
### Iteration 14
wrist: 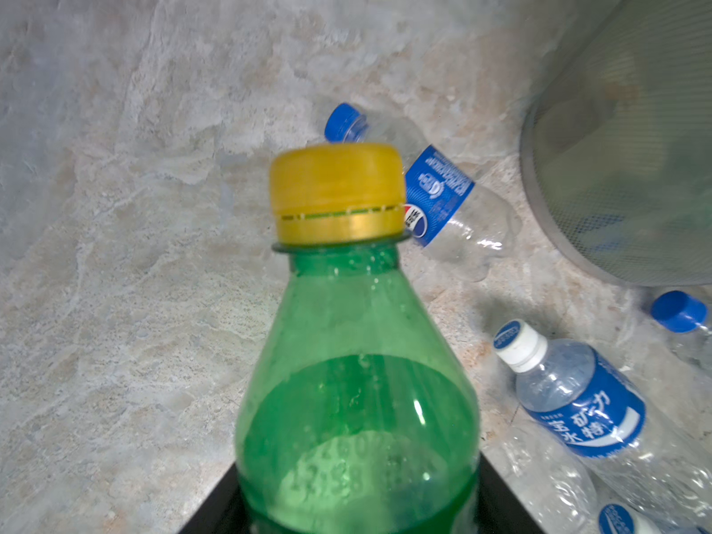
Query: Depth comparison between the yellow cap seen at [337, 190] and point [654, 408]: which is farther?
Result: Between the yellow cap seen at [337, 190] and point [654, 408], the more distant from the lens is point [654, 408].
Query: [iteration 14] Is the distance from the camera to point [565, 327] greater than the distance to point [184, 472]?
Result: yes
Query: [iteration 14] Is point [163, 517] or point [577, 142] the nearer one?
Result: Of point [577, 142] and point [163, 517], the one nearer the lens is point [163, 517].

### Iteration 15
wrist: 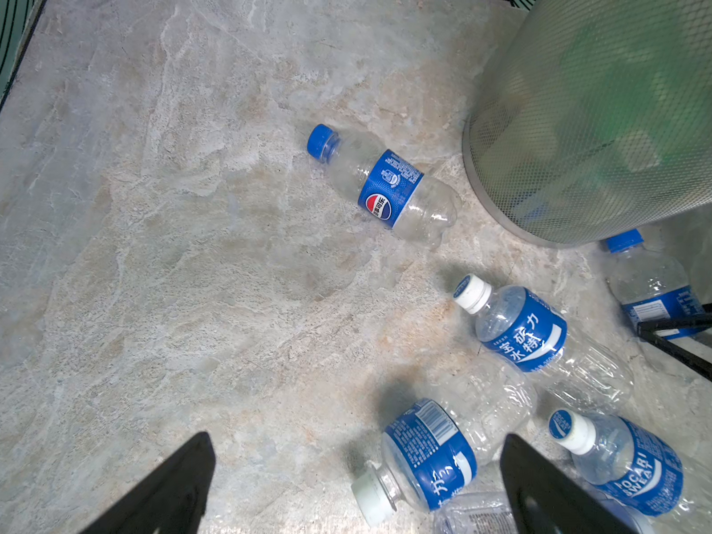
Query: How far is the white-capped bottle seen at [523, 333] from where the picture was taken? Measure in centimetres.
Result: Looking through the camera, the white-capped bottle seen at [523, 333] is about 25.1 centimetres away.
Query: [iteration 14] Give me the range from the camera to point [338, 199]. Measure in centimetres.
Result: The estimated depth of point [338, 199] from the camera is 6.2 centimetres.
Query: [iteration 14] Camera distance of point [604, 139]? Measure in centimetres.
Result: Point [604, 139] has a depth from the camera of 21.0 centimetres.
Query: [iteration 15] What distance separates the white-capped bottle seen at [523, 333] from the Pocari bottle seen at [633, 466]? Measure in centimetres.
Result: From the white-capped bottle seen at [523, 333] to the Pocari bottle seen at [633, 466] it is 12.9 centimetres.
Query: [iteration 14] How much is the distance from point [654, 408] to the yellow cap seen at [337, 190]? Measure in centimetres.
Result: From point [654, 408] to the yellow cap seen at [337, 190] it is 27.3 centimetres.
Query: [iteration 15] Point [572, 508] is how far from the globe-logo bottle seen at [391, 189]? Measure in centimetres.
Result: The globe-logo bottle seen at [391, 189] and point [572, 508] are 23.6 centimetres apart.
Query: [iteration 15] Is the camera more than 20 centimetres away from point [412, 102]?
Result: yes
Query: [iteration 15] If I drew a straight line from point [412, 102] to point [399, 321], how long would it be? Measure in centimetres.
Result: The Euclidean distance from point [412, 102] to point [399, 321] measures 25.0 centimetres.
